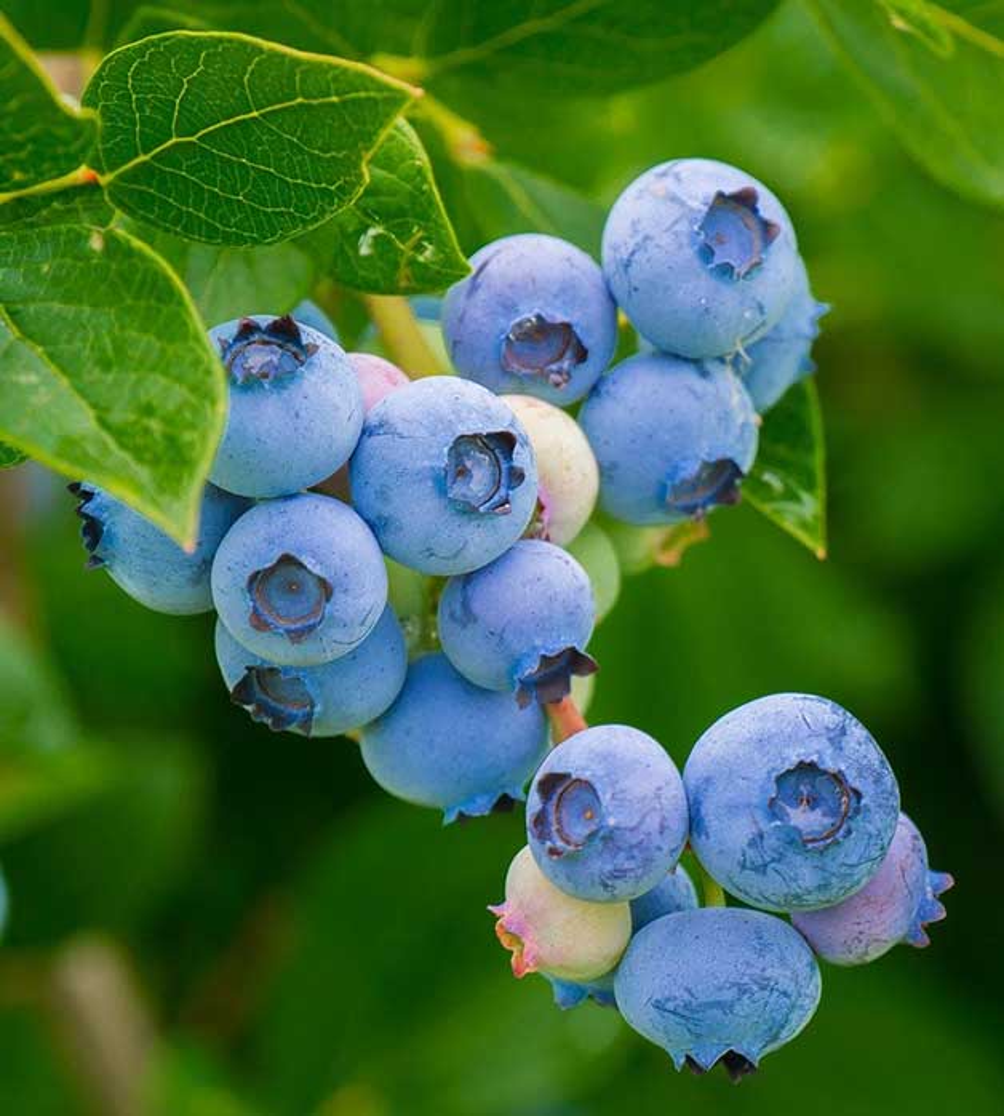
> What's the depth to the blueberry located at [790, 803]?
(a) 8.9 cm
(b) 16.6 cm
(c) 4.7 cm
b
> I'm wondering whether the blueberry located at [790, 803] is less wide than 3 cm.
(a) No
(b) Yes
b
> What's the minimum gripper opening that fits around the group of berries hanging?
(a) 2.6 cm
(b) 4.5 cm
b
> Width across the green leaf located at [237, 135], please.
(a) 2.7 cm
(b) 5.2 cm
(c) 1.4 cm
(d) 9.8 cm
c
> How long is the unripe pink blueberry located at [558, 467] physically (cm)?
1.0 cm
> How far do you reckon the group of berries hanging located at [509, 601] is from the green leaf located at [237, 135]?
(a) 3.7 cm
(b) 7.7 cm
a
